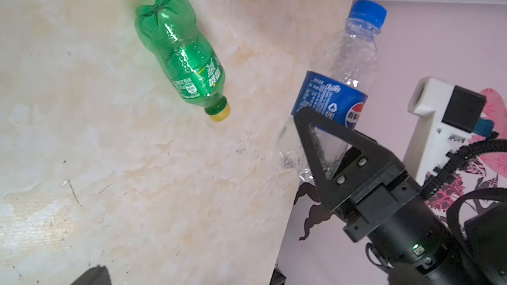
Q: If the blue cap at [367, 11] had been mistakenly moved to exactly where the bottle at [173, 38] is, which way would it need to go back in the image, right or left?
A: right
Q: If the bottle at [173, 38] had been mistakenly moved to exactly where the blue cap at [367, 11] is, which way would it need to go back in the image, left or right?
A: left
